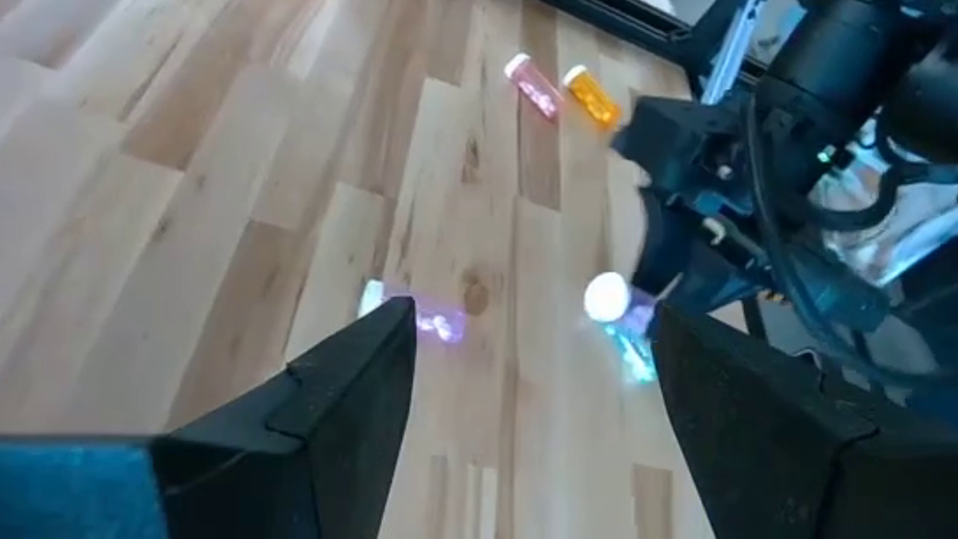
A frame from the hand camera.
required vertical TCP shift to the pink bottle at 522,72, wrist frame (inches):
up 0.4
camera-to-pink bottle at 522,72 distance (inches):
20.8
